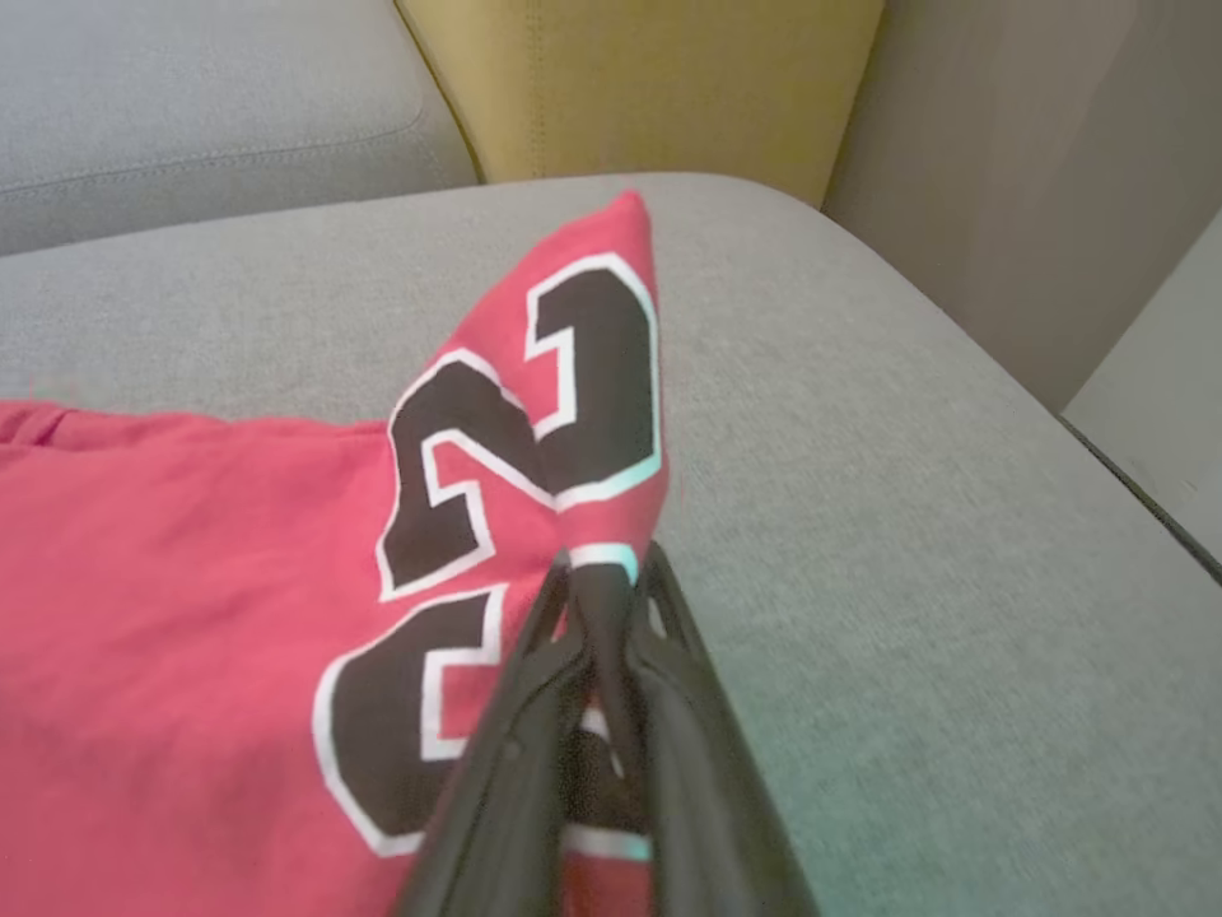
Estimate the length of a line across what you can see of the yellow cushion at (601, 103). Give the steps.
Real size ≈ 34.0 cm
Edge pixels: (449, 103), (852, 103)
Apparent size = 852 - 449 = 403 px
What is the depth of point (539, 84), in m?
0.445
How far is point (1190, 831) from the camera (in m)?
0.156
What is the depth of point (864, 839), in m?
0.151
